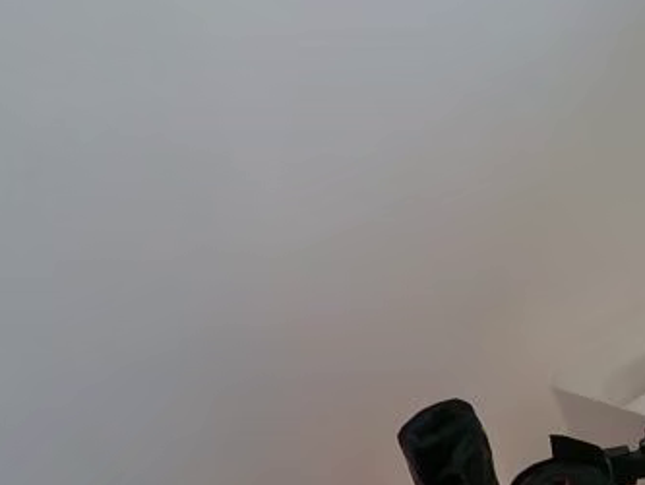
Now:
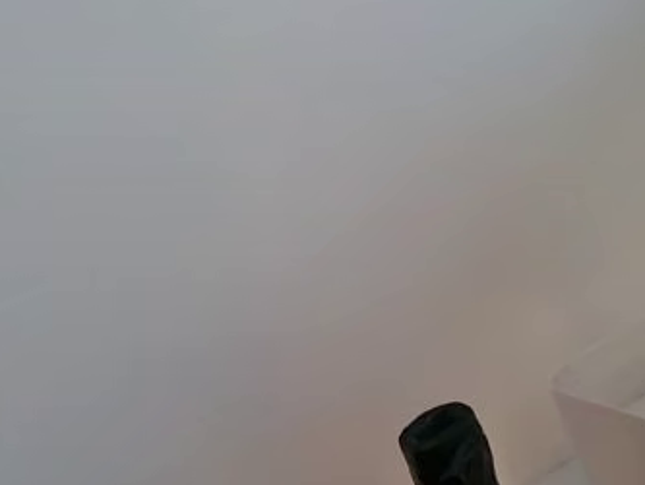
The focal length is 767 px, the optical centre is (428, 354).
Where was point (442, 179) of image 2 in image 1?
[442, 175]
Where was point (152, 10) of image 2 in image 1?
[151, 4]
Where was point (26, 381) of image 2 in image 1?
[24, 377]
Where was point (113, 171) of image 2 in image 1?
[112, 166]
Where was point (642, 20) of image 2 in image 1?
[643, 16]
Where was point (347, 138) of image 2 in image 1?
[347, 134]
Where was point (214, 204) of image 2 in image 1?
[213, 200]
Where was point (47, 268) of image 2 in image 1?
[45, 264]
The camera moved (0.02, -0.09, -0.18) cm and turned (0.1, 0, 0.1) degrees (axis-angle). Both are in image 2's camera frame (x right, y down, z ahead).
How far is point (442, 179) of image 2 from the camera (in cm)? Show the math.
Match in image 1: (442, 175)
Lens distortion: small
With the camera's turn undone = (442, 175) rotated by (-0.1, 0, -0.1) degrees = (442, 176)
Parallax in y = 176 - 179 = -3 px, too small to triangulate
Estimated depth: about 55.1 cm
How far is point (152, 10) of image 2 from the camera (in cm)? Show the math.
Match in image 1: (151, 4)
Lens distortion: small
With the camera's turn undone = (151, 4) rotated by (-0.1, 0, -0.1) degrees = (151, 6)
Parallax in y = 6 - 10 = -4 px, too small to triangulate
Estimated depth: about 44.2 cm
